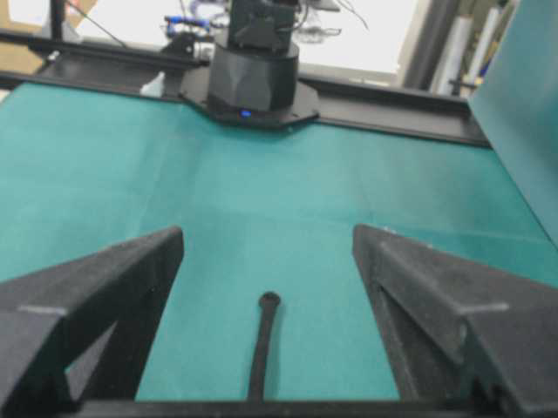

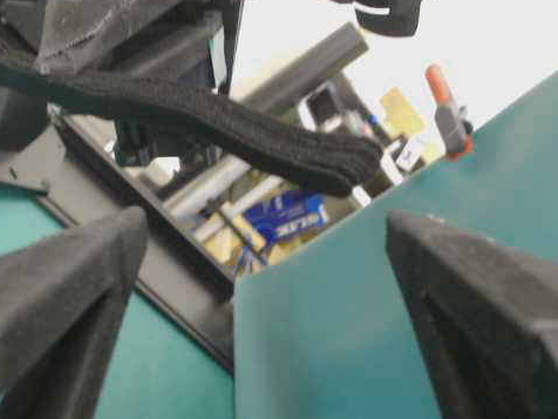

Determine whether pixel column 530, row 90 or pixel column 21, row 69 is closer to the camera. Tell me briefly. Looks like pixel column 21, row 69.
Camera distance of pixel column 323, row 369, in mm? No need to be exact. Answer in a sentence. I'd say 710 millimetres.
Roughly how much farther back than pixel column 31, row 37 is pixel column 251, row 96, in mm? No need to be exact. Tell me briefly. by 2585 millimetres
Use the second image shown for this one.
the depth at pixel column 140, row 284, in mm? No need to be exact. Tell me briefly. Estimated at 708 millimetres.
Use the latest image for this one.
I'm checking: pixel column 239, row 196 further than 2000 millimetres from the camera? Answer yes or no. yes
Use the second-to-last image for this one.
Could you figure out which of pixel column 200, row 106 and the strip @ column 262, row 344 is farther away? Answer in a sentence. Pixel column 200, row 106 is further away.
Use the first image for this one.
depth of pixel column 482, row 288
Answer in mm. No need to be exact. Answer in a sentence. That's 92 millimetres.
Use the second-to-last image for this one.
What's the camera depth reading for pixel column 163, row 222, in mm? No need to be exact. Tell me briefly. Maybe 559 millimetres.
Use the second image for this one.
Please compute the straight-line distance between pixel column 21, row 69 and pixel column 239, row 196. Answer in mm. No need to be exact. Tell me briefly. Looks like 3295 millimetres.
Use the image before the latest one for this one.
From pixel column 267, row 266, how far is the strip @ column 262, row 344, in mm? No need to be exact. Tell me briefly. Around 102 millimetres, point to point.
